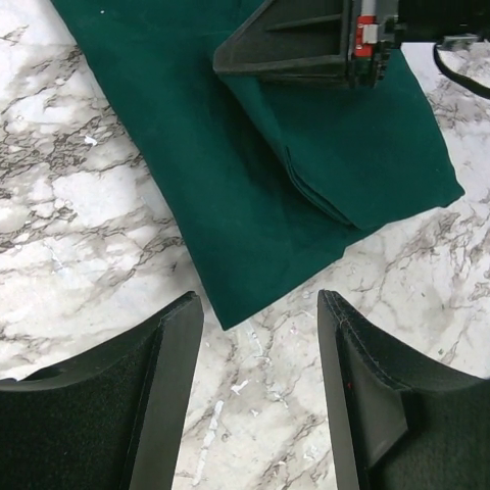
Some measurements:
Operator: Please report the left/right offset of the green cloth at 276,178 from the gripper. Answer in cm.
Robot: It's 0.7 centimeters right.
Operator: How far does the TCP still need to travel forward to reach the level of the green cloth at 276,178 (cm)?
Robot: 14.9 centimeters in the pointing direction.
